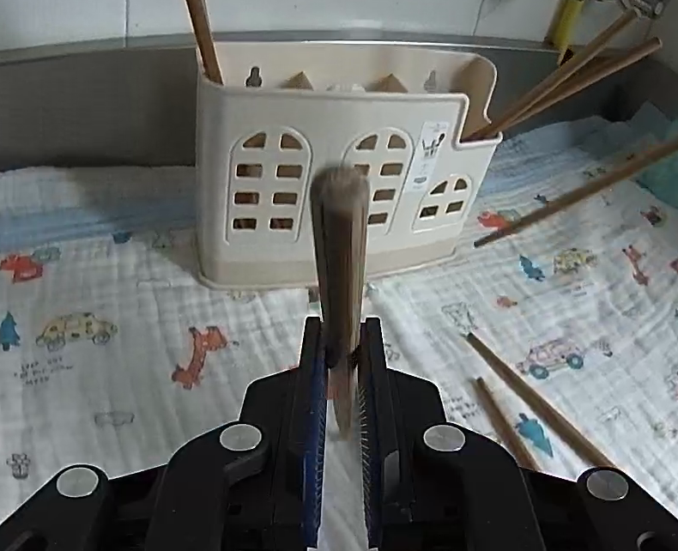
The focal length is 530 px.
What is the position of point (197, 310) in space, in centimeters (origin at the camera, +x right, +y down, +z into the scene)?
(-8.7, 2.3, 32.1)

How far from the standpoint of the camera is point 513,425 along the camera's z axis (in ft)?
0.963

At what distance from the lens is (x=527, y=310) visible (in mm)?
371

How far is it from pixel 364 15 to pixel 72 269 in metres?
0.313

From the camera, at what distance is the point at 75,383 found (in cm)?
26.5

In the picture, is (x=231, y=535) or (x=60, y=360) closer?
(x=231, y=535)

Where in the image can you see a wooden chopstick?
(337, 236)

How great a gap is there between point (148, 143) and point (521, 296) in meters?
0.308

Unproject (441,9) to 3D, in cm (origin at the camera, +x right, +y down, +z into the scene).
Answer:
(9.7, -24.5, 44.2)

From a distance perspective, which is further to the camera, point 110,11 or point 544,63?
point 544,63

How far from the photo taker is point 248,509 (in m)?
0.074

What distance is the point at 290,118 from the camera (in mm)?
261

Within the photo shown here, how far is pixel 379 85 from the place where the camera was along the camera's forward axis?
331mm

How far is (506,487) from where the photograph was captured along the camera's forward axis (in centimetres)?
7.1

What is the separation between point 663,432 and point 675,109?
47.8 cm

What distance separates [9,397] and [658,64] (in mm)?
784

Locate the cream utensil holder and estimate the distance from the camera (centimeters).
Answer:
(326, 121), 26.7 centimeters

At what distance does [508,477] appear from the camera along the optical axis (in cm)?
7.3

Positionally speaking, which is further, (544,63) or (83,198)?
(544,63)
